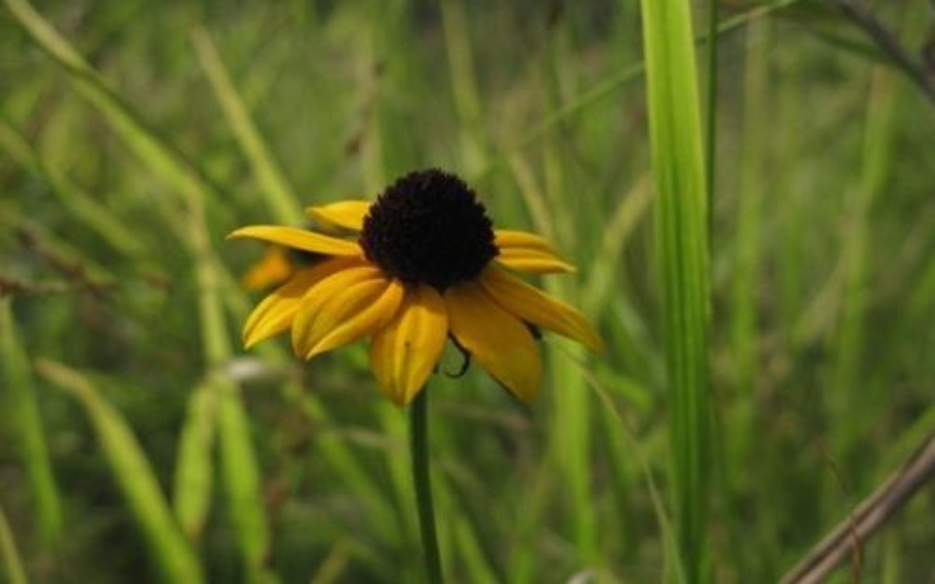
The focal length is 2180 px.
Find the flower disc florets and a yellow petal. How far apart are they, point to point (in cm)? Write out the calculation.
Flower disc florets: at (429, 231), depth ≈ 28.5 cm
Yellow petal: at (298, 238), depth ≈ 27.9 cm
Difference in the image plane ≈ 1.7 cm
Depth difference = 28.5 − 27.9 = 0.6 cm
Straight-line distance = √(difference in the image plane² + depth difference²) = √(1.7² + 0.6²) = 1.8 cm
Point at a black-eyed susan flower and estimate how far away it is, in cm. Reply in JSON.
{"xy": [417, 287], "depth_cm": 28.0}
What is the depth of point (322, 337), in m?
0.265
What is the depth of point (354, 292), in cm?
27.2
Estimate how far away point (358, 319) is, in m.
0.267
